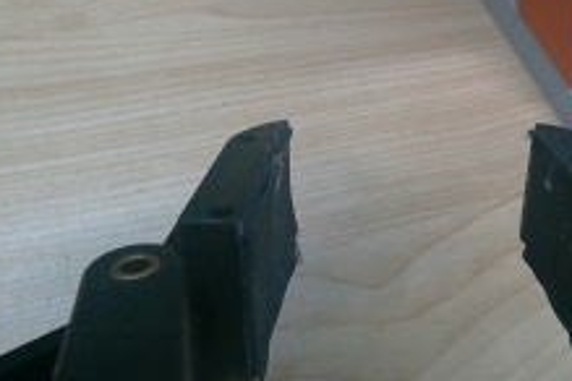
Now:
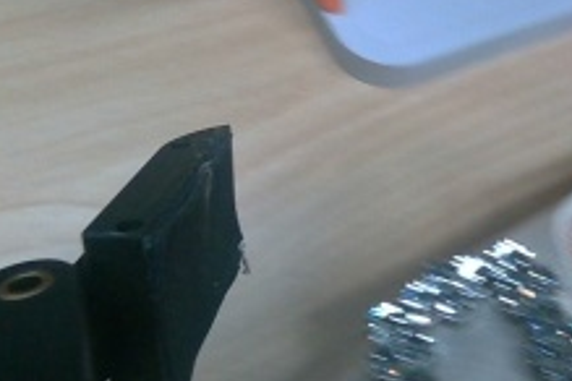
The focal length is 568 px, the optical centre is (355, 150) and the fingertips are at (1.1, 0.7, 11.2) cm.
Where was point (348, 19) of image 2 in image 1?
out of view
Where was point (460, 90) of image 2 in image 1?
out of view
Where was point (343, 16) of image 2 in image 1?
out of view
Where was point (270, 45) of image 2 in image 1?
[505, 117]
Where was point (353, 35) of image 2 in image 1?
out of view
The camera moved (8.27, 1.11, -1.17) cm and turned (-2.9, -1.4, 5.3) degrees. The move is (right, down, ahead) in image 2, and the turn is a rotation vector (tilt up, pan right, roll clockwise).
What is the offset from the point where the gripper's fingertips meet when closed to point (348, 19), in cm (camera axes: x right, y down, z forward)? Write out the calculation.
In image 1: out of view, so can't triangulate
Estimated depth ≈ 19.3 cm
Right of the camera = (x − centre x) × depth / focal length = (348 − 355) × 19.3 / 568 = -0.2 cm
Down from the camera = (y − centre y) × depth / focal length = (19 − 150) × 19.3 / 568 = -4.5 cm
From the fingertips = (right, down, depth) − fingertips = (-0.2, -4.5, 19.3) − (1.1, 0.7, 11.2) = (-1.3, -5.2, 8.1) cm
Between the fingers? no
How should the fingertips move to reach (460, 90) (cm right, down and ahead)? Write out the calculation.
In image 1: out of view, so can't triangulate
Estimated depth ≈ 19.3 cm
Right of the camera = (x − centre x) × depth / focal length = (460 − 355) × 19.3 / 568 = 3.6 cm
Down from the camera = (y − centre y) × depth / focal length = (90 − 150) × 19.3 / 568 = -2.0 cm
From the fingertips = (right, down, depth) − fingertips = (3.6, -2.0, 19.3) − (1.1, 0.7, 11.2) = (2.5, -2.7, 8.1) cm
Between the fingers? no
